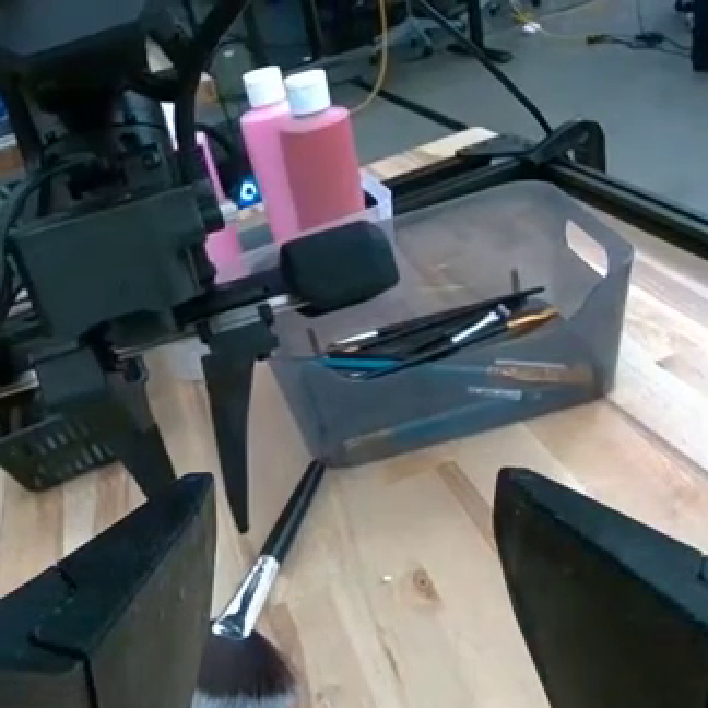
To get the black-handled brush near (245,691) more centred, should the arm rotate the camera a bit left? yes
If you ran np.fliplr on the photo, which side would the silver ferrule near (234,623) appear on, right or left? right
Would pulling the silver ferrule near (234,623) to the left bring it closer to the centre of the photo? no
